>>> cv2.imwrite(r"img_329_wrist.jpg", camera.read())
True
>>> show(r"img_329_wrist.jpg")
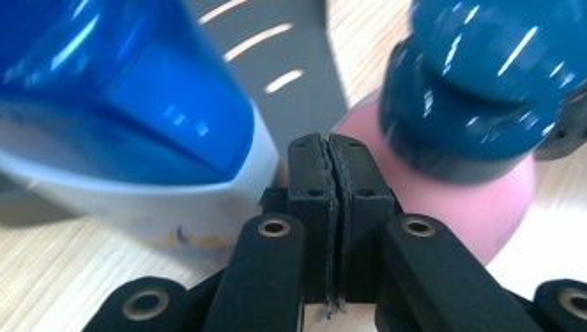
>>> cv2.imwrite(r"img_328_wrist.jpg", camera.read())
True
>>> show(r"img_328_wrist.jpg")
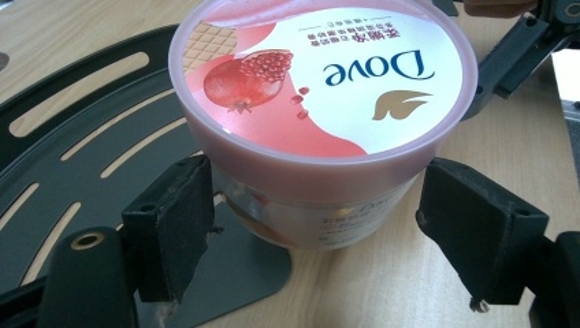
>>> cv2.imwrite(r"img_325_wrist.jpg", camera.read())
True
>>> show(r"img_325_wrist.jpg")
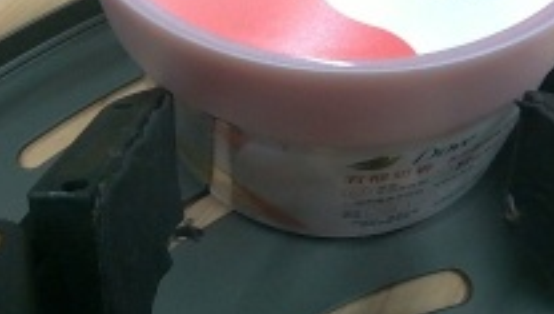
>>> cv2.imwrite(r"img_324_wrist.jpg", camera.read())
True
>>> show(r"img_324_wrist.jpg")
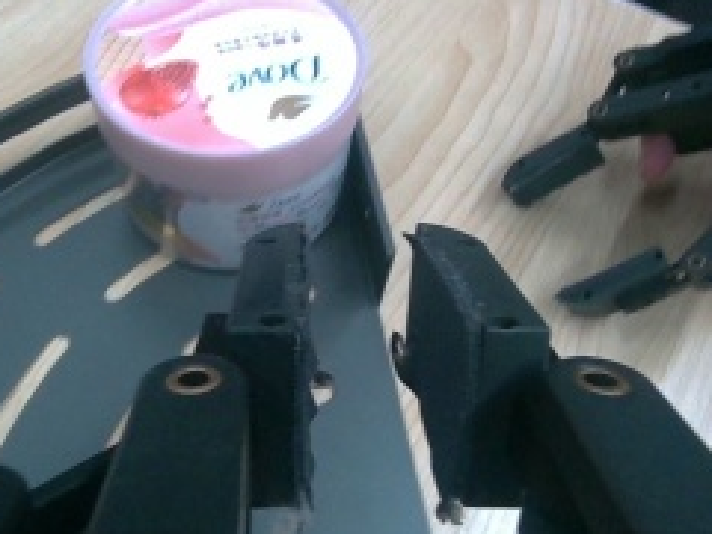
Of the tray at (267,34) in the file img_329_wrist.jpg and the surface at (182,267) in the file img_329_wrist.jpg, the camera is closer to the surface at (182,267) in the file img_329_wrist.jpg.
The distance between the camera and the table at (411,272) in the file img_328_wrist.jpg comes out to 6.4 inches.
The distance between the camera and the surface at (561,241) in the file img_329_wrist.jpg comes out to 7.6 inches.
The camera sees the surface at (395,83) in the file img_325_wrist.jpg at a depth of 3.1 inches.
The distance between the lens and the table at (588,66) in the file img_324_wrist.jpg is 13.6 inches.
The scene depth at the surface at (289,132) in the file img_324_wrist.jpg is 8.0 inches.
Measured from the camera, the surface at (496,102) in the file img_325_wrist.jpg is 3.1 inches away.
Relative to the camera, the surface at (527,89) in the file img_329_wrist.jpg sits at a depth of 2.9 inches.
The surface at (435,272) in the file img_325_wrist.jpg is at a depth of 5.3 inches.
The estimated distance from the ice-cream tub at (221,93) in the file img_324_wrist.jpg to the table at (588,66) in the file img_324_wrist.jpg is 8.7 inches.
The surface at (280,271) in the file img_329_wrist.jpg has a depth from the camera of 2.5 inches.
